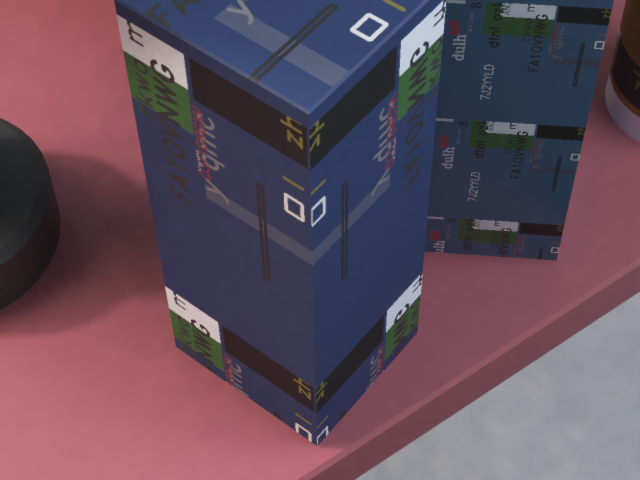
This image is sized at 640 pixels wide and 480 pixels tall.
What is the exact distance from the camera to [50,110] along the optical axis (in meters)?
0.65

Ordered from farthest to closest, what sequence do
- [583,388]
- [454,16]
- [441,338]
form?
[583,388] → [441,338] → [454,16]

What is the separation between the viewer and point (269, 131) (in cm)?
40.5

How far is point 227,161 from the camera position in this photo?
43.5cm

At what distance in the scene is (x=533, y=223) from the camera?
22.68 inches

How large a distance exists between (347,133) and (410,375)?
0.18 m

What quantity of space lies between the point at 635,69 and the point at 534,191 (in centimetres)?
9.1

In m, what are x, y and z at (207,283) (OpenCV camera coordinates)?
(-0.041, 0.016, 0.508)

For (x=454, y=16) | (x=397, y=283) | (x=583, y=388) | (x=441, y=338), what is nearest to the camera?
(x=454, y=16)

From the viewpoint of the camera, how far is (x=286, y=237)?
0.44 m

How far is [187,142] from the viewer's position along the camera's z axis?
444 mm

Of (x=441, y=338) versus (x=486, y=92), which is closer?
(x=486, y=92)

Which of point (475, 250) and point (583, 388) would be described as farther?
point (583, 388)

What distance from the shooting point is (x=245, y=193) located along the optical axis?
17.37 inches

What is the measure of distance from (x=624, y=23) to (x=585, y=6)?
14.0cm

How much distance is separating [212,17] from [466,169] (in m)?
0.17

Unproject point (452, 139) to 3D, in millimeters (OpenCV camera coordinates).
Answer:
(52, -39, 538)

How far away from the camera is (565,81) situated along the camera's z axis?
1.660ft

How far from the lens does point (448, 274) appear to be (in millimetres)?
593

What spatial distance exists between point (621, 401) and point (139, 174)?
1095 millimetres

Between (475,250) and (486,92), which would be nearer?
(486,92)

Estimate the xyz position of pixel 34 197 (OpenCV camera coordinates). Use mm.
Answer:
(-119, -18, 576)

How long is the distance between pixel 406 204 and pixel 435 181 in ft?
0.25
